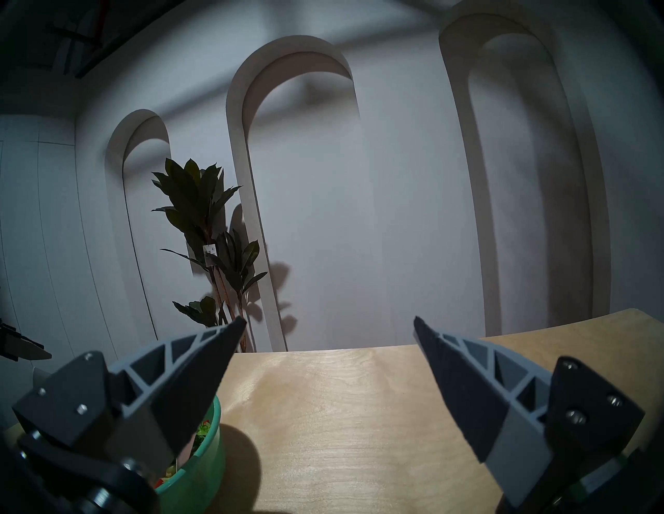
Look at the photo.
Along the viewing direction, how far away is the surface at (104,208)? Use feet.
6.0

From where the camera sits, does the surface at (387,438) lie nearer than the surface at (336,213)?
Yes.

What's the length of the vector from the surface at (387,438) to the surface at (98,223)? Use feet.
8.6

What is the distance between the surface at (161,201) and the surface at (104,208), measured point to point? Use feet.
1.7

Need depth of the surface at (98,223) from the camera. Use feet.
6.1

Which is nearer to us in this shot, the surface at (314,56) or the surface at (419,474)?
surface at (419,474)

Where along the depth axis is the surface at (161,201), counting from the camera? Use feet.
6.2

